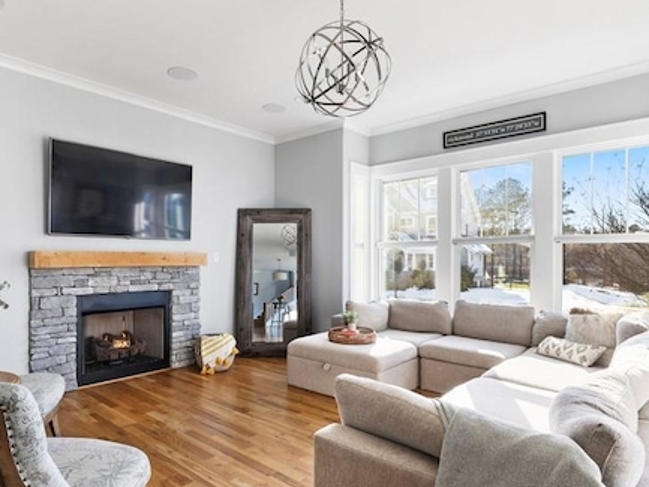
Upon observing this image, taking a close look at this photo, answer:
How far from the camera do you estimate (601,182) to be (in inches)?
164

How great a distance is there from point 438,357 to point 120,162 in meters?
3.55

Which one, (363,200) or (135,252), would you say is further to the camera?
(363,200)

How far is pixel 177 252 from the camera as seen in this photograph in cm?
444

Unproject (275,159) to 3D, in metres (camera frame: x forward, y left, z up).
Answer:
(5.76, 0.72, 1.17)

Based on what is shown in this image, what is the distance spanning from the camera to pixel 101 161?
12.4 ft

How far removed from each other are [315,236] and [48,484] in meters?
4.39

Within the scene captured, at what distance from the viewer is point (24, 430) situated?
3.08ft

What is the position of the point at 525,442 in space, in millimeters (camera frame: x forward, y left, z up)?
(1076, -504, -509)

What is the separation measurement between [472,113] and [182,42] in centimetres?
318

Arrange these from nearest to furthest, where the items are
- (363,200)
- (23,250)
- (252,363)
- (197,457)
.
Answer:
(197,457) < (23,250) < (252,363) < (363,200)

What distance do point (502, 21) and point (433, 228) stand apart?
94.4 inches

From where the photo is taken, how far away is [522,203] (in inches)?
179

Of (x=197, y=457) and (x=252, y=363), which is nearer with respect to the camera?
(x=197, y=457)

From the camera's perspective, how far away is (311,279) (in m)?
5.23

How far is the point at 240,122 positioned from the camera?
5.04 metres

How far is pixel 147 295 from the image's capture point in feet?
13.7

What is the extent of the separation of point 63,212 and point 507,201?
175 inches

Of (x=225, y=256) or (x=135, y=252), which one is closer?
(x=135, y=252)

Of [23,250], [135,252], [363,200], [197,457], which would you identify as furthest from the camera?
[363,200]

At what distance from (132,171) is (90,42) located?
1271 mm

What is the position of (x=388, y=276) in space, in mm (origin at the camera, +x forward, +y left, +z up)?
(5459, -817, -443)

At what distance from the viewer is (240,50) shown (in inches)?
130
